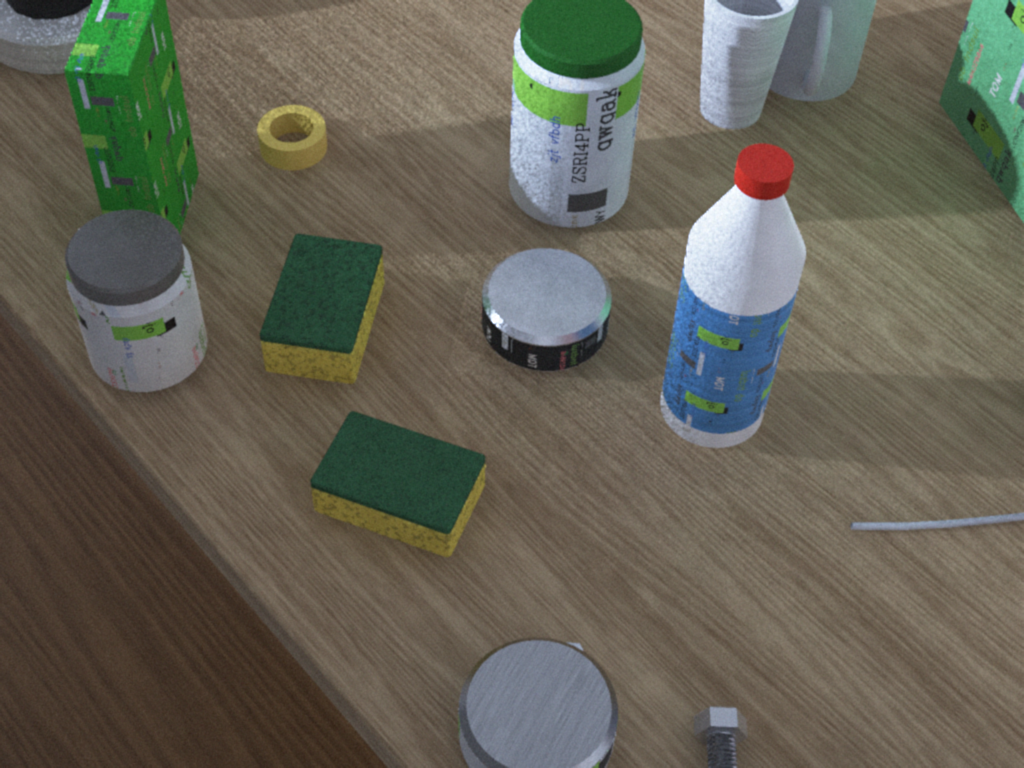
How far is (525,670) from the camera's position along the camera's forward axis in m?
0.793

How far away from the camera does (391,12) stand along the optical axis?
1190 mm

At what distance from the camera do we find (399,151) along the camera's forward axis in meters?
1.090

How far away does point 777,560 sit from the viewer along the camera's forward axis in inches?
34.67

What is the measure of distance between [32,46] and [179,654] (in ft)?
2.857

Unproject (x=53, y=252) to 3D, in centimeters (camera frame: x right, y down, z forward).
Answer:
(-31.7, -9.1, 101.8)

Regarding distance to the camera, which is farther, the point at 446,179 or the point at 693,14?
the point at 693,14

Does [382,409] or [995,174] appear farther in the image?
[995,174]

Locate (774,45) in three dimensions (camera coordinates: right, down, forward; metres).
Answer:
(0.187, -0.241, 1.050)

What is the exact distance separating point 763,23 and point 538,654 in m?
0.485

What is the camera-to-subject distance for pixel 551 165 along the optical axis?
3.267 ft

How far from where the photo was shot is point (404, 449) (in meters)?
0.884

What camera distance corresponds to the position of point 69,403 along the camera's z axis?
1984 millimetres

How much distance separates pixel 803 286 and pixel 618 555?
10.18 inches

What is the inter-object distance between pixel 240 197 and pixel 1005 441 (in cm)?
54.9

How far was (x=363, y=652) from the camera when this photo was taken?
0.835 metres

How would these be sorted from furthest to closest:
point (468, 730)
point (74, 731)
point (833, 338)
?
1. point (74, 731)
2. point (833, 338)
3. point (468, 730)

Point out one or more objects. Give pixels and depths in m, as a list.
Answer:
- sponge (398, 483): 0.869 m
